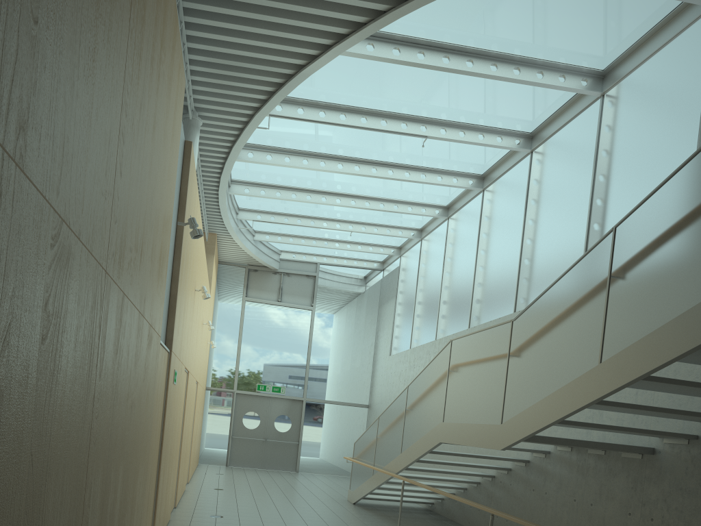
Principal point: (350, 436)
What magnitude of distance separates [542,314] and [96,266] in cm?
381

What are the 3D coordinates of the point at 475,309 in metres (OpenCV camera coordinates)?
(2.23, -2.27, 10.36)

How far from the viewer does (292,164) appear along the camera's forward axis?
9777mm

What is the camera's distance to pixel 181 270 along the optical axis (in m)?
5.93

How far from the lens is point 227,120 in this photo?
7.74 m

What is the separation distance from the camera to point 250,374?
54.1 ft

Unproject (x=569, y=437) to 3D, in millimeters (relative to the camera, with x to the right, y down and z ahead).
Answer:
(2680, 2, 7126)

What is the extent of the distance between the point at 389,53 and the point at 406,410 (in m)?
4.42

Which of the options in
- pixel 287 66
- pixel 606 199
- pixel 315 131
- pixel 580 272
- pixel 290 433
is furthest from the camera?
pixel 290 433

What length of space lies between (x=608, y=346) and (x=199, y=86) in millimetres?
5692

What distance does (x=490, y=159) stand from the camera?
9720mm

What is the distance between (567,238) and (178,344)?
5173 mm

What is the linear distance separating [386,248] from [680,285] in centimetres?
1263

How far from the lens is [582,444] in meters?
5.54

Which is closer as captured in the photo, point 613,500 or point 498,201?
point 613,500

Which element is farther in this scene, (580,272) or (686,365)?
(686,365)

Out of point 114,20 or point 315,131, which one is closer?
point 114,20

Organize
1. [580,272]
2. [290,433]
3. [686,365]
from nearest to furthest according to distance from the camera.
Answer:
[580,272] < [686,365] < [290,433]

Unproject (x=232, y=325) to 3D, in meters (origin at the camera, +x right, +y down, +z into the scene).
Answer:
(-3.31, -3.13, 16.31)

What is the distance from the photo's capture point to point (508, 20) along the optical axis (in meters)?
6.18

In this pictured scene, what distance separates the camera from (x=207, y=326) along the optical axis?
513 inches

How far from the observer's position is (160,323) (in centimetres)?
462

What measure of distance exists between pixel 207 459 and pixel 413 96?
11077 millimetres
